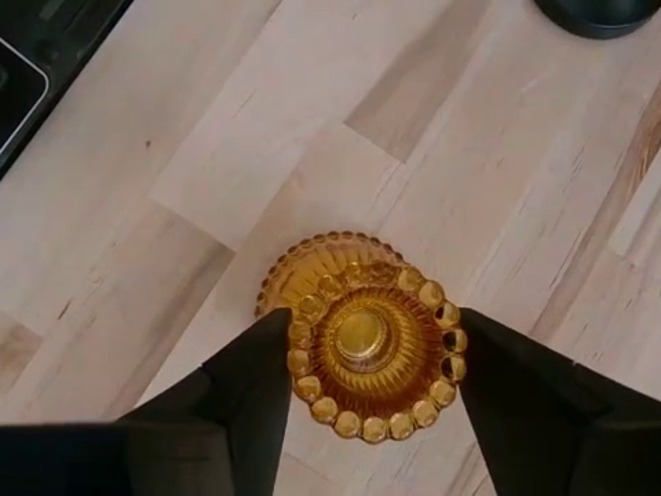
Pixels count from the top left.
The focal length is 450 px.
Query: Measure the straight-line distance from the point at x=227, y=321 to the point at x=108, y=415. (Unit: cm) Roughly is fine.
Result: 6cm
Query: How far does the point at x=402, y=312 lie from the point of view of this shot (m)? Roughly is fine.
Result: 0.11m
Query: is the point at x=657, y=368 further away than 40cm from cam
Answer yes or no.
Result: No
